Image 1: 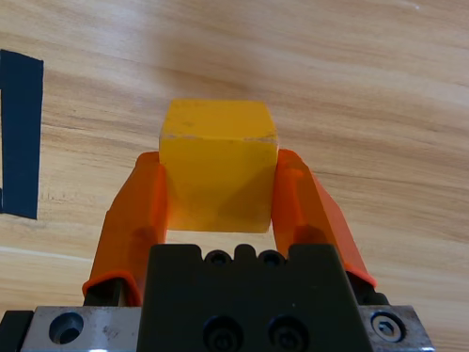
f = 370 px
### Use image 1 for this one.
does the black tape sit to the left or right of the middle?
Left.

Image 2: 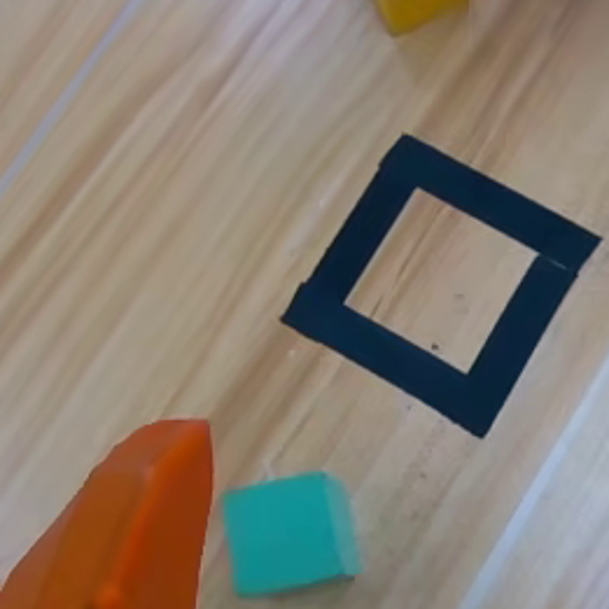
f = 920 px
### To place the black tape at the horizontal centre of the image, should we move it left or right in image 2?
Left.

